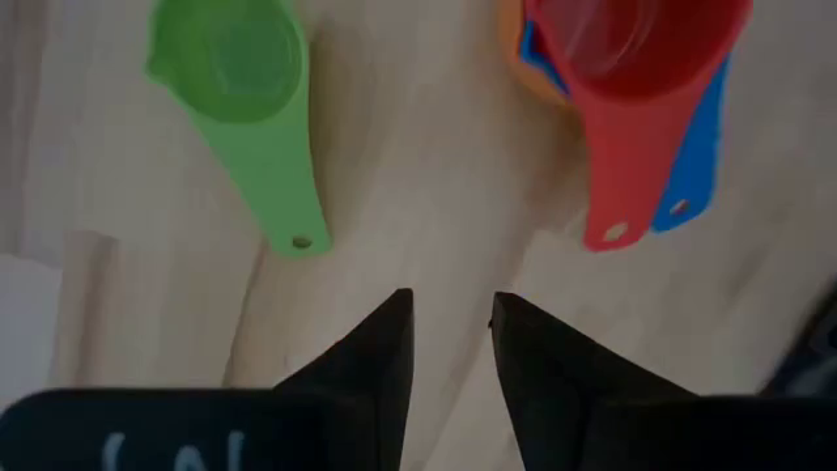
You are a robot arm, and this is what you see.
Reading this photo right to left, which comes first, the red measuring cup located at column 637, row 51 or the green cup located at column 228, row 59?
the red measuring cup
Which half, bottom or top, does the red measuring cup located at column 637, row 51 occupy after the frame is given a three-quarter turn clockwise?
top
To keep the green cup located at column 228, row 59 in the shot while discarding one half, left or right, which half goes?
right
